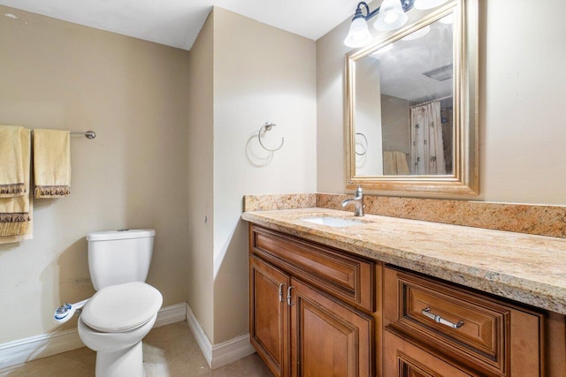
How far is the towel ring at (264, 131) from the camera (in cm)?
174.8
